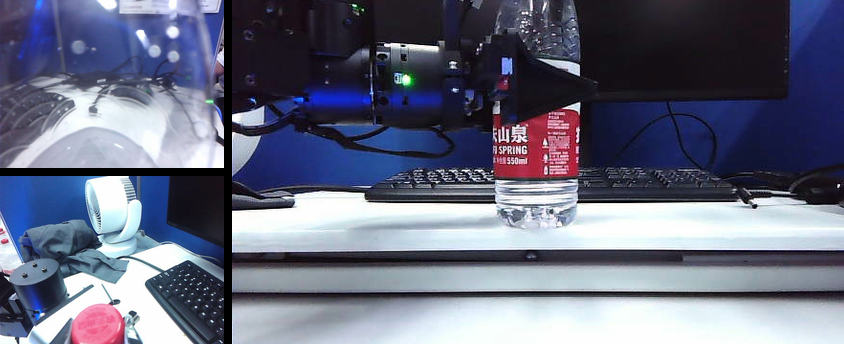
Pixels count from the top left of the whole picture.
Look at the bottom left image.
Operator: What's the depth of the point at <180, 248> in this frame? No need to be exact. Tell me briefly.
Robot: About 58 cm.
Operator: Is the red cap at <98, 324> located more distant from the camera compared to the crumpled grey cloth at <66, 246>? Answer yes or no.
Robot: No
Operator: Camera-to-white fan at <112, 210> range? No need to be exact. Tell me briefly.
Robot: Somewhere near 53 cm.
